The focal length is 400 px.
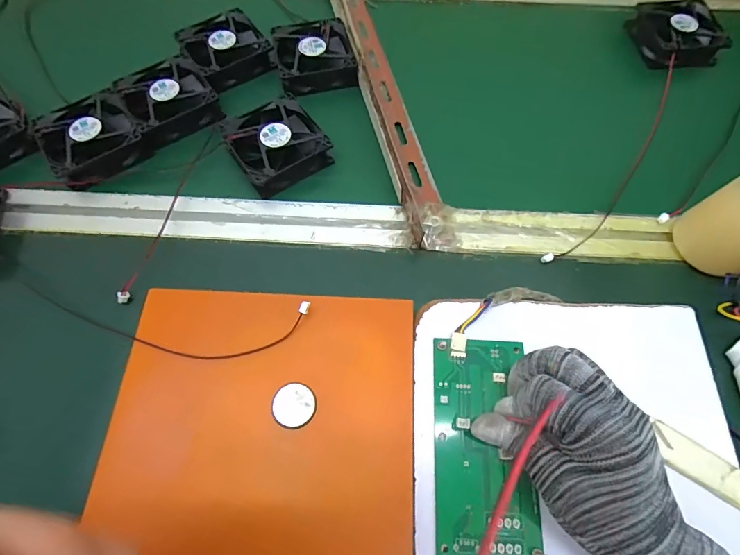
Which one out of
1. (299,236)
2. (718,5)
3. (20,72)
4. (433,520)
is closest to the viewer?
(433,520)

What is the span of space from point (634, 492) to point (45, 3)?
0.71m

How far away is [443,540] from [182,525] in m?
0.16

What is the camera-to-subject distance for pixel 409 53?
50.3cm

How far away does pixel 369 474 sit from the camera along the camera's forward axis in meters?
0.26

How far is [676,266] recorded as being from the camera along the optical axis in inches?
13.35

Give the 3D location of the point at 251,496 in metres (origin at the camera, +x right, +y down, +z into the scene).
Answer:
(-0.074, 0.136, 0.248)

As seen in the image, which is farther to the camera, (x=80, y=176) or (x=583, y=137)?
(x=583, y=137)

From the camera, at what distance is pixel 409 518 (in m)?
0.25

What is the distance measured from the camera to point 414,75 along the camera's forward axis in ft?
1.69

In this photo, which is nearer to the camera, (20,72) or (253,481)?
(253,481)

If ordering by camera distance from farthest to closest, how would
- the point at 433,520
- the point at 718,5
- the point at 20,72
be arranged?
1. the point at 718,5
2. the point at 20,72
3. the point at 433,520

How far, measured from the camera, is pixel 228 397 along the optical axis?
0.878ft

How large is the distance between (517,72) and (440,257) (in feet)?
1.09

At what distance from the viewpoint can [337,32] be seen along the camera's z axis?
429 millimetres

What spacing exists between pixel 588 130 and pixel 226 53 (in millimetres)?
444

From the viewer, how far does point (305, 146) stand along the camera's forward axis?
1.216ft

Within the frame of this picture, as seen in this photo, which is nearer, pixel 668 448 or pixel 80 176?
pixel 668 448

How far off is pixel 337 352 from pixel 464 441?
104 millimetres

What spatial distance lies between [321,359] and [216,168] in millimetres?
235

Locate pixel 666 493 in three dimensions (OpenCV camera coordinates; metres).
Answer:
(0.153, 0.111, 0.205)

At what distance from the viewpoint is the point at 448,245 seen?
0.35 meters

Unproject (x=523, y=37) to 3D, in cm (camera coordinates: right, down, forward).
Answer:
(19.3, -30.3, 50.3)
